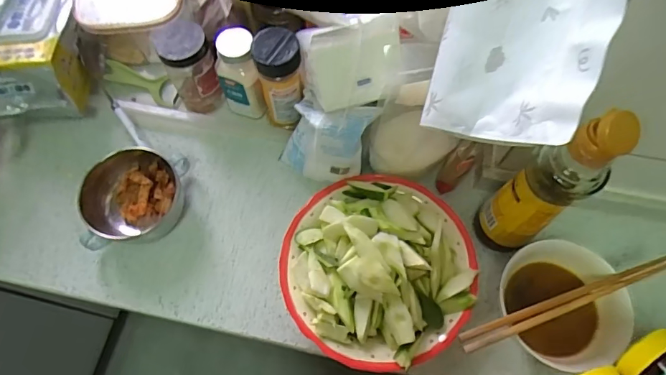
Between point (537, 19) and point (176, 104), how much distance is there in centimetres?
45.4

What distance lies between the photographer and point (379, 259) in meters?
0.440

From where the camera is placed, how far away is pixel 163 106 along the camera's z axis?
23.79 inches

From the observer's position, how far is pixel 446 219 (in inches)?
19.91

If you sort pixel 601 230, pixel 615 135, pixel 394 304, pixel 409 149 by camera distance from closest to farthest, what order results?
1. pixel 615 135
2. pixel 394 304
3. pixel 409 149
4. pixel 601 230

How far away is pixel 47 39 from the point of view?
20.82 inches

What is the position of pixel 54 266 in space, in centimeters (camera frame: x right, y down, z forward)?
(-33.0, 9.4, 52.9)

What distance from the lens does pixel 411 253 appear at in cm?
45.0

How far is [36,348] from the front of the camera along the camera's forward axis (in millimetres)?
938

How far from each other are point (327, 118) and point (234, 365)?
100.0 centimetres

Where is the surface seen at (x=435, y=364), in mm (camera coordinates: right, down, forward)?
(109, 189, 477)

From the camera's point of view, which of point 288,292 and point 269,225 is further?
point 269,225

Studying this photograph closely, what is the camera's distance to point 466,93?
0.359m

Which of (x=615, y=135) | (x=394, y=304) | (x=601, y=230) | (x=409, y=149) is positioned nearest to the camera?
(x=615, y=135)

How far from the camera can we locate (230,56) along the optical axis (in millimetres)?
505

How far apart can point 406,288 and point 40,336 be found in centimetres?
87.2

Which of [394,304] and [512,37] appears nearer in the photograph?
[512,37]

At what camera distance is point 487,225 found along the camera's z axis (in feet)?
1.610

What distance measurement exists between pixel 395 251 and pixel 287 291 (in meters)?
0.123

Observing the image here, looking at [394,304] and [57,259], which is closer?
[394,304]

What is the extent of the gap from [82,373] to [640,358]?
1169 mm

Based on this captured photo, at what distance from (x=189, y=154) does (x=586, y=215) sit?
0.509 meters

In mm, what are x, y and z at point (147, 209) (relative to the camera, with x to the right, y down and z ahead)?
(-219, 26, 528)
